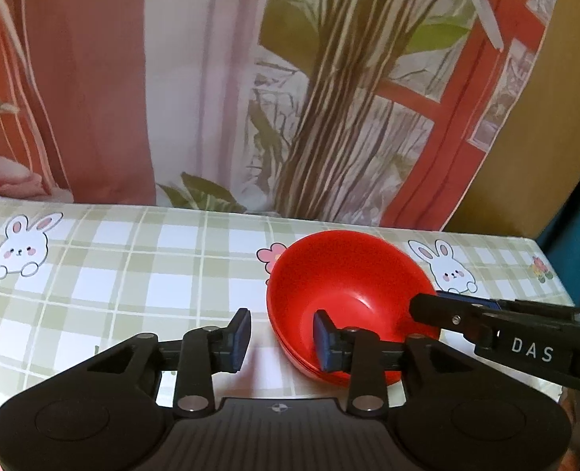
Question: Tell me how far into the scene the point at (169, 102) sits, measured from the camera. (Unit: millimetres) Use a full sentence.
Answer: The distance between the lens and the point at (169, 102) is 213 millimetres.

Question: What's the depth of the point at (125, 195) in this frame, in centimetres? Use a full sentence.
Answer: The camera is separated from the point at (125, 195) by 28.5 centimetres.

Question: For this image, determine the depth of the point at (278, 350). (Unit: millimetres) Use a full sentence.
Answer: Measured from the camera, the point at (278, 350) is 188 millimetres away.

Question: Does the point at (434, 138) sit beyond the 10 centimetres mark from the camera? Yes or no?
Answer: Yes

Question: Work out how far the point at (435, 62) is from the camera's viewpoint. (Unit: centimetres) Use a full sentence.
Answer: The depth of the point at (435, 62) is 20.2 centimetres.

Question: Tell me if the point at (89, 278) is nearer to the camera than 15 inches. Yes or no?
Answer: Yes

